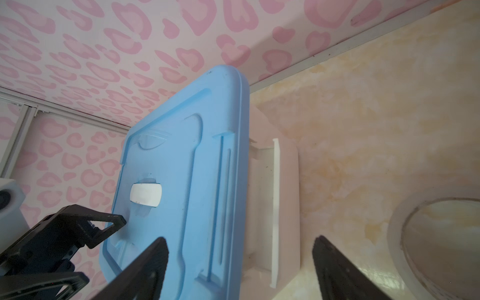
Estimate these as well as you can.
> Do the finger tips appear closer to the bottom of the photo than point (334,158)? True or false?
True.
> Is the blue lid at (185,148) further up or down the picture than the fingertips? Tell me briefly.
In the picture, the blue lid at (185,148) appears further up.
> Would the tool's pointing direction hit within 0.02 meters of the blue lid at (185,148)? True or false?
False.
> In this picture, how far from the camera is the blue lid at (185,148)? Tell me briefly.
The blue lid at (185,148) sits 0.171 meters from the camera.
